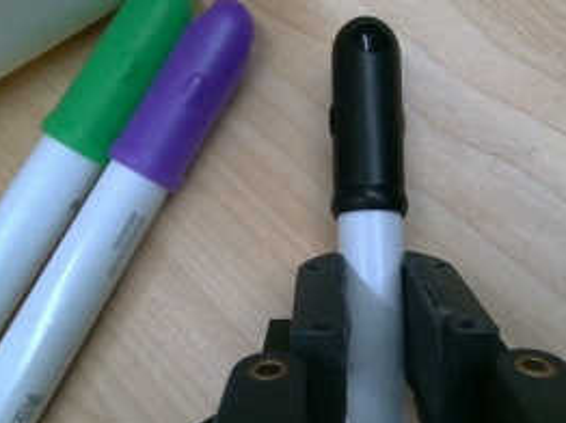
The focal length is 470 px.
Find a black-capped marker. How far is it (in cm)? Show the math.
Pixel: (370, 162)
Endpoints: (330, 118), (402, 115)
Apparent size = √((402 - 330)² + (118 - 115)²) = 72 px
Actual size ≈ 1.3 cm
Depth = focal length × actual size / apparent size = 470 × 1.3 / 72 = 8.5 cm
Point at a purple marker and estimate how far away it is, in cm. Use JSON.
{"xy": [106, 232], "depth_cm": 10.3}
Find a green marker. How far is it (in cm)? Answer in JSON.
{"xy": [37, 203], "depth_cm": 10.5}
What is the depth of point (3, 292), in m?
0.10
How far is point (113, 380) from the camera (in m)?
0.11
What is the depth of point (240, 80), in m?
0.12
